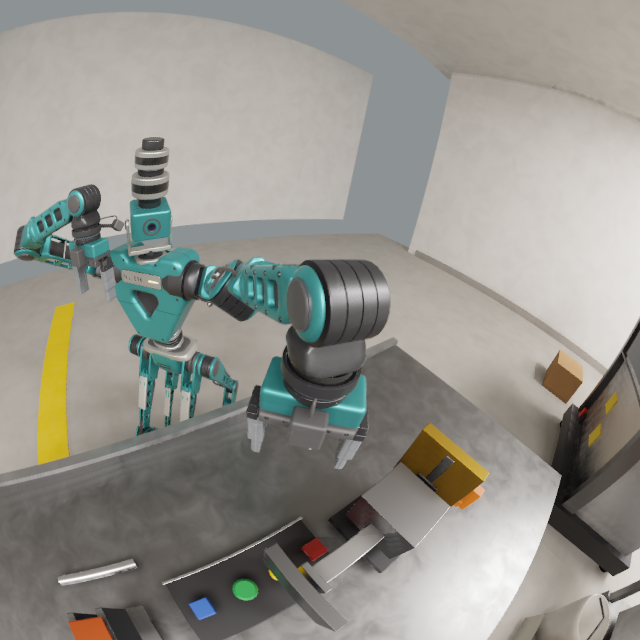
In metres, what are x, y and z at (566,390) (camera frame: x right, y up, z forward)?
(2.733, -0.782, 2.134)

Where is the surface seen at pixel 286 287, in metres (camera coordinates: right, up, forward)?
(-0.026, 0.026, 0.216)

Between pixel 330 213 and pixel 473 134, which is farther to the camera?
pixel 330 213

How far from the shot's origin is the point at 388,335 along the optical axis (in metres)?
2.708

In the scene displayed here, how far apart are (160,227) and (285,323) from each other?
1.901 ft

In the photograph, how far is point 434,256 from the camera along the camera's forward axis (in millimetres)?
5209

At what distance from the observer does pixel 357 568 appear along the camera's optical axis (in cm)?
36.1

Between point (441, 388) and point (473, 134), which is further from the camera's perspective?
point (473, 134)

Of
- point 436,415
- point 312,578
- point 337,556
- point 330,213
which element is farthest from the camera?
point 330,213

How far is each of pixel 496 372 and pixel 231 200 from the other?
5.439 meters

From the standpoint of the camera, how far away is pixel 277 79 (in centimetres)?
405.6

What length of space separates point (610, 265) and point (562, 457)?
3526 millimetres

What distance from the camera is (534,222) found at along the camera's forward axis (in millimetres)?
3460

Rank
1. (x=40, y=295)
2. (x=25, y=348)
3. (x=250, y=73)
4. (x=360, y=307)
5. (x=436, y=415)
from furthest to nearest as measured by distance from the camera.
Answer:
(x=250, y=73) > (x=40, y=295) > (x=25, y=348) > (x=436, y=415) > (x=360, y=307)

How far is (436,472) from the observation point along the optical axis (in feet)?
1.299

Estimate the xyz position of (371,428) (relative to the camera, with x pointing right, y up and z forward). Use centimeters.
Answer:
(13.2, -27.8, 66.4)

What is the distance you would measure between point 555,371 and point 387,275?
2769 mm

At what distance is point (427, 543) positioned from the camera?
0.408m

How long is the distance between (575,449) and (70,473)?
268.0 cm

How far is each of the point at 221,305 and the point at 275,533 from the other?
410 millimetres

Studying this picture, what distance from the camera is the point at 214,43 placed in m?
2.910

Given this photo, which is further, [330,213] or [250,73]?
[330,213]

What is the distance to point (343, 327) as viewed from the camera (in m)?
0.175
